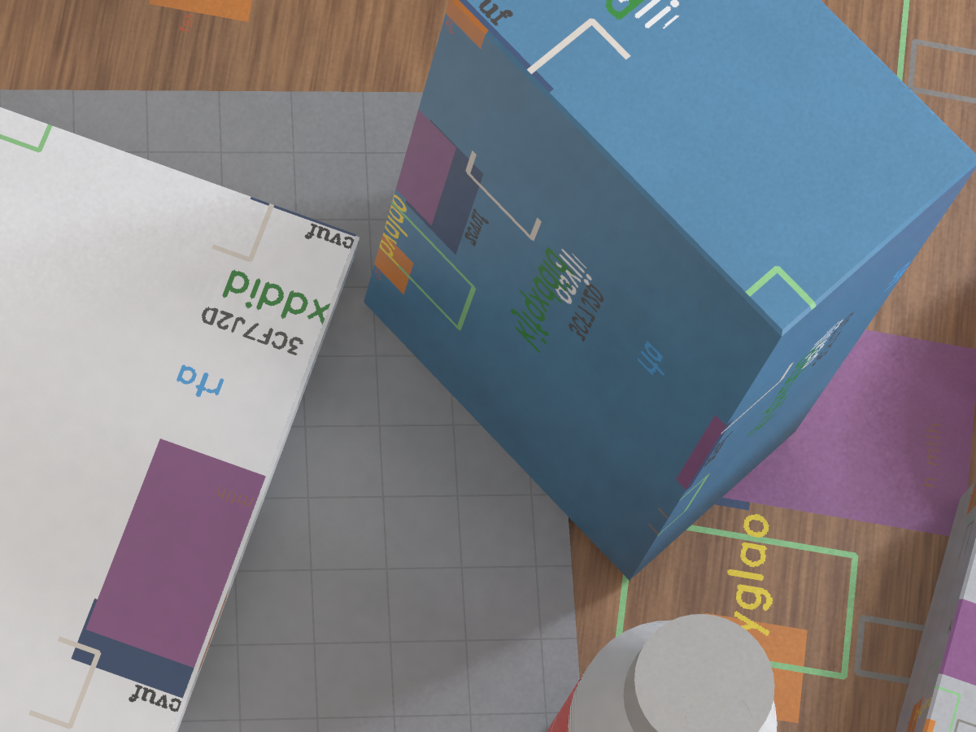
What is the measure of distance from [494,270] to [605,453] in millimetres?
53

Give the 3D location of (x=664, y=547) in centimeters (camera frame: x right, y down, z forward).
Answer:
(4.3, 4.4, 80.0)

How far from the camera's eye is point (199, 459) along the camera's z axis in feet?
2.554

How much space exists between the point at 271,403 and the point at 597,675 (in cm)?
12.1

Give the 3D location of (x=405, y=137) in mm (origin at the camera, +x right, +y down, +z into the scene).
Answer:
(-21, -58, 832)

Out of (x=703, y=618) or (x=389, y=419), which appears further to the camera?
(x=389, y=419)

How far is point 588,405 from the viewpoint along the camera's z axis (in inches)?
29.29

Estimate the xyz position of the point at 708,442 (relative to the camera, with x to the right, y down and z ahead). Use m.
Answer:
(0.047, 0.017, 0.705)

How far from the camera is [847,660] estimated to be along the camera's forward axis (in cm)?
80.2

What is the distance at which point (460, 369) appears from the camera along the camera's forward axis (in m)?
0.792

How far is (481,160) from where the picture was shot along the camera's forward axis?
700 millimetres

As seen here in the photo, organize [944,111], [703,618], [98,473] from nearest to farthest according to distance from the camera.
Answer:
[703,618] → [98,473] → [944,111]

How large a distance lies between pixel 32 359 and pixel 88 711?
87 mm

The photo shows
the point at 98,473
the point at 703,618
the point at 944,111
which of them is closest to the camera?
the point at 703,618

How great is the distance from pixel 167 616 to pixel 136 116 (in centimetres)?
13.6

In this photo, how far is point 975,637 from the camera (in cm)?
77.0

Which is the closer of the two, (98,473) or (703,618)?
(703,618)

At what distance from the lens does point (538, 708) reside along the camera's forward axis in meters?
0.784

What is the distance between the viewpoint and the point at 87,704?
0.754 metres

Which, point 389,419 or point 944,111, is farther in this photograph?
point 944,111

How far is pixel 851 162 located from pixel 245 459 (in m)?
0.190

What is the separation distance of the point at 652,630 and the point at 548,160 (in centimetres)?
11.0

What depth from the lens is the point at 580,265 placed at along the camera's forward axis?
69.6 cm
